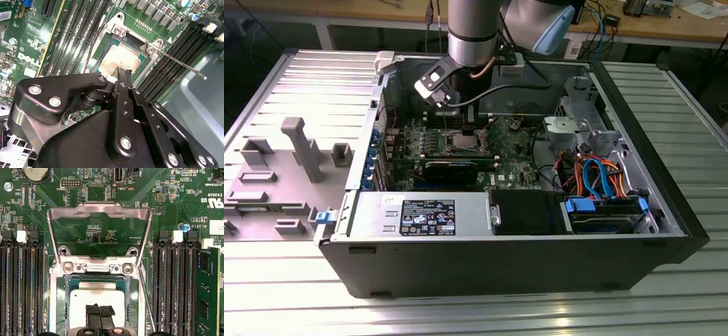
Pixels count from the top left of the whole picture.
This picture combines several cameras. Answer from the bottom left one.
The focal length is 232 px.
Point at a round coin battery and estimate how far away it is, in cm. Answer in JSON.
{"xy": [36, 169], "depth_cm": 18.4}
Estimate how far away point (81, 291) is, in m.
0.178
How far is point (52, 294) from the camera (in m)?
0.186
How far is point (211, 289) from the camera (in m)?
0.156
